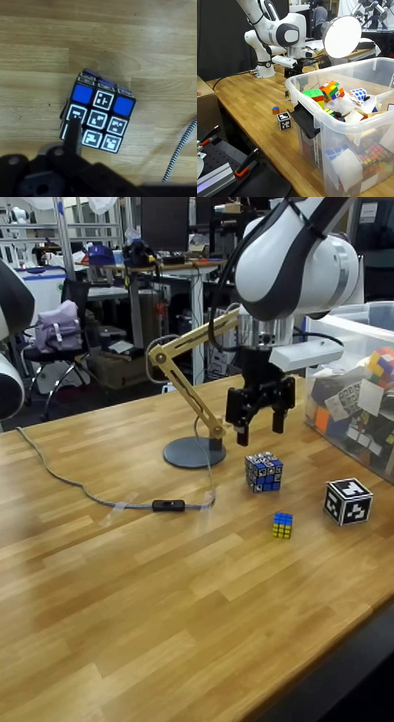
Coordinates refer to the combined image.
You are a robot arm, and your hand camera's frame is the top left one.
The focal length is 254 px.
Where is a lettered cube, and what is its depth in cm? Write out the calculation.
Position in the image: (104, 118)
Endpoints: (66, 101), (128, 122)
Span in pixels = sqrt((128 - 66)**2 + (122 - 101)**2) = 65 px
Physical span ~ 5.8 cm
Depth = focal length * physical span / span in pixels = 254 * 5.8 / 65 = 22.7 cm
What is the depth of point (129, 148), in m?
0.301
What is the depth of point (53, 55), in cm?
26.6
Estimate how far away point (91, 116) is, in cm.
22.6
